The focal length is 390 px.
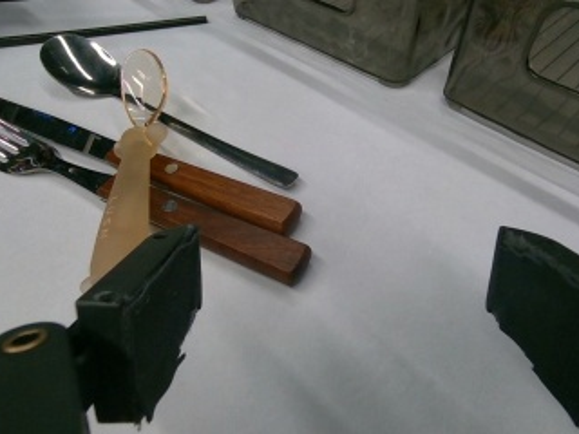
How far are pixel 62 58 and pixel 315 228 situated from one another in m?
0.181

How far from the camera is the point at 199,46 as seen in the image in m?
0.262

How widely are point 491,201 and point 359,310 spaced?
3.07 inches

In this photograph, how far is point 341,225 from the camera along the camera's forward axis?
0.531ft

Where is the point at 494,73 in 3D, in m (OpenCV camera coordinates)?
(0.094, -0.066, 0.175)

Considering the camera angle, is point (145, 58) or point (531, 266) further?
point (145, 58)

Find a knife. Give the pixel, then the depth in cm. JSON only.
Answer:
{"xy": [228, 192], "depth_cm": 16.4}

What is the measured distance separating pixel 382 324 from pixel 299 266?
0.116ft

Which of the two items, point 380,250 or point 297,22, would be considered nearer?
point 380,250

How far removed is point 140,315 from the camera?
65 millimetres

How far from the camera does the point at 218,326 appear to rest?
0.139 m

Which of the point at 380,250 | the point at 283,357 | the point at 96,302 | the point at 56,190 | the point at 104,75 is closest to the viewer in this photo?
the point at 96,302

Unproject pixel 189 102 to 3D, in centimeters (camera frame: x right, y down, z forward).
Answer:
(-5.6, -6.5, 22.3)

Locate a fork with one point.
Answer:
[104, 181]

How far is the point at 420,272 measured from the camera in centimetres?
14.6

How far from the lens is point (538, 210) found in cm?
16.0

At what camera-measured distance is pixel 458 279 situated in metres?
0.143

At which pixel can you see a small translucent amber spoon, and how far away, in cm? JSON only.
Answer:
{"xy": [129, 190], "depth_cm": 15.5}

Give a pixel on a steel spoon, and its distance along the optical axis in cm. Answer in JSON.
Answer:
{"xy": [85, 69], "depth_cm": 22.9}

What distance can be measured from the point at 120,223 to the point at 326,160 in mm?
94

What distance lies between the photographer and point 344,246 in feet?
0.511
